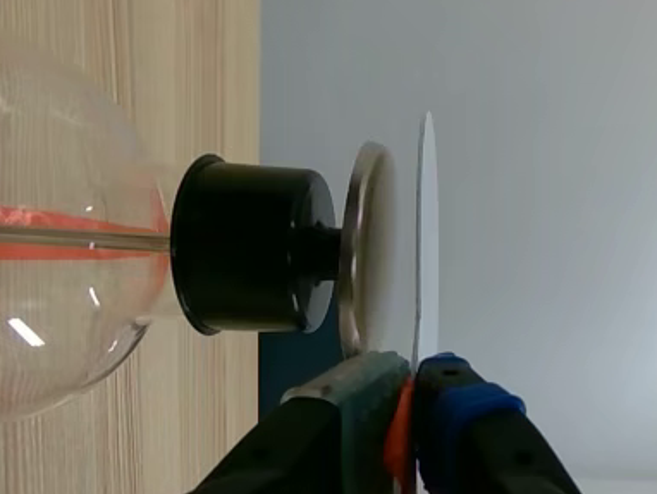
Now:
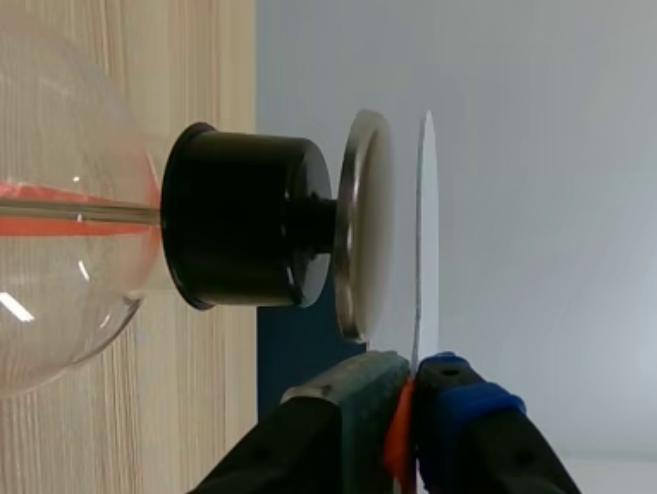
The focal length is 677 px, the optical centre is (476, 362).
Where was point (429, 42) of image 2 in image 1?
[430, 65]
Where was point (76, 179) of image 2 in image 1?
[89, 209]
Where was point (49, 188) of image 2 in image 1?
[58, 215]
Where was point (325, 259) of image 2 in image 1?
[329, 285]
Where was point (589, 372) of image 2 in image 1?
[589, 391]
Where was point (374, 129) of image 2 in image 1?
[377, 158]
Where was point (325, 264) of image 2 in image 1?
[329, 290]
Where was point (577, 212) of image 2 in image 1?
[576, 232]
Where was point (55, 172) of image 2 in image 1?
[65, 200]
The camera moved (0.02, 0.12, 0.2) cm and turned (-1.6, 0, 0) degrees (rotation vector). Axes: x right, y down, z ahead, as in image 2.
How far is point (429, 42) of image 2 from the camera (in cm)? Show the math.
Same point in image 1: (430, 65)
Lens distortion: small
With the camera's turn undone = (430, 65) rotated by (1.6, 0, 0) degrees = (429, 42)
Shift in x = 429 − 429 = 0 px, too small to triangulate
Depth ≈ 102.7 cm
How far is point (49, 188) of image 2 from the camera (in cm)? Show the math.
Same point in image 1: (58, 215)
Lens distortion: too large to triangulate
Depth ≈ 12.3 cm
